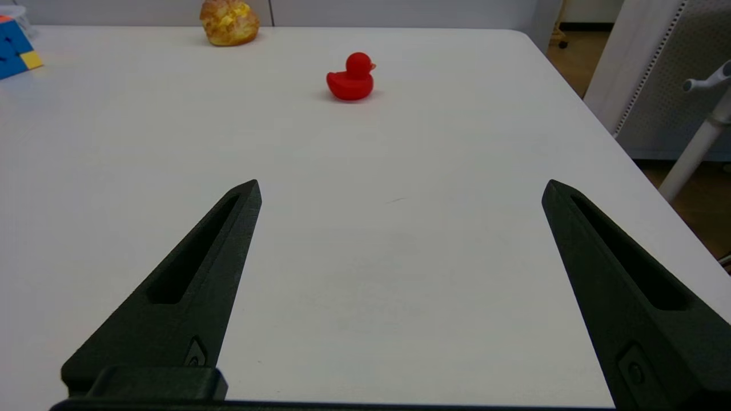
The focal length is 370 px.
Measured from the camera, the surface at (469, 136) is three hundred eighty-eight millimetres away.
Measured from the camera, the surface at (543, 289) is two hundred sixty-eight millimetres away.
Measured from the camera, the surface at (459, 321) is two hundred fifty-one millimetres away.
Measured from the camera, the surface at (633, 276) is ninety-five millimetres away.
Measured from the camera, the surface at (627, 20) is one thousand one hundred twenty-two millimetres away.
